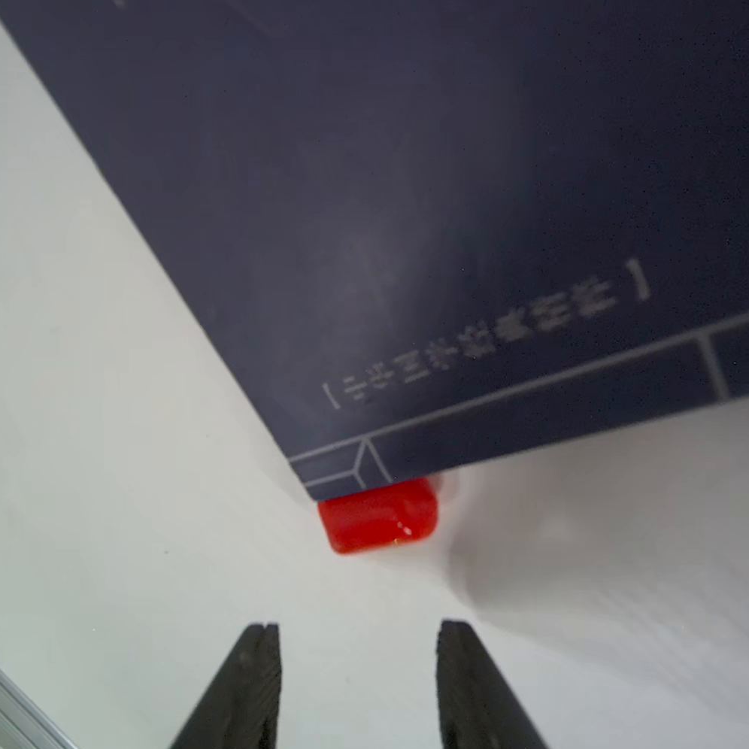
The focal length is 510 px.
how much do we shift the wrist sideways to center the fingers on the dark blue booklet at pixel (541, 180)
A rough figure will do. 21mm to the right
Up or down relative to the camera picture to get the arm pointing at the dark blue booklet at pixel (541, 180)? up
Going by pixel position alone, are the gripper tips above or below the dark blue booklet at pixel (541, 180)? below
